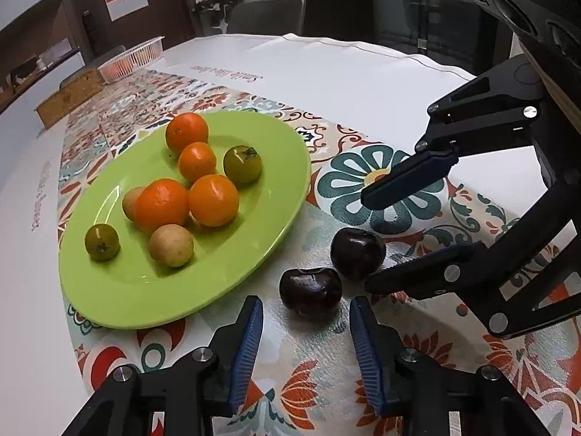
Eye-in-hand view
- Move the green plate at (130, 291), not the camera: which way, horizontally, gets it centred in the image?
= right
- Please say whether the green plate at (130, 291) appears left or right of the dark purple fruit at (357, 250) in the photo.
= left
- Is the dark purple fruit at (357, 250) slimmer than 1 cm? True or false?
= false
